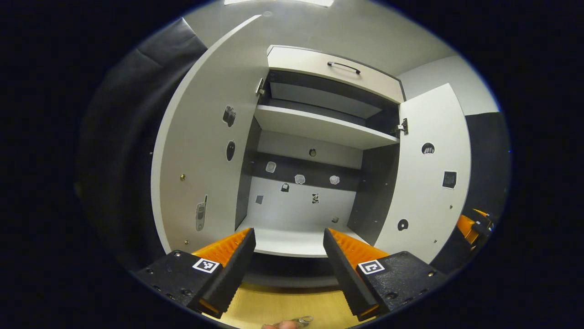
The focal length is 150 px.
### What is the depth value of the white cabinet at <320, 137>? No need to be exact.
0.57 m

### What's the distance to the point at <221, 225> from the camera position? No need to be exact.
0.24 m

### distance camera the point at <244, 110>
No need to be exact.
0.27 m

### Depth estimate for the point at <186, 88>, please. No need to be exact.
0.09 m

### whats closer to the camera the point at <322, 203> or the point at <219, 151>
The point at <219, 151>

### Would you say the point at <181, 163> lies more than 0.06 m from where the camera is? (Y/N)
Y

### Let me check the distance from the white cabinet at <320, 137> to the point at <399, 241>. No need to be exact.
0.51 m

### how far away is the point at <399, 241> from the camera in this shot
No need to be exact.
0.26 m

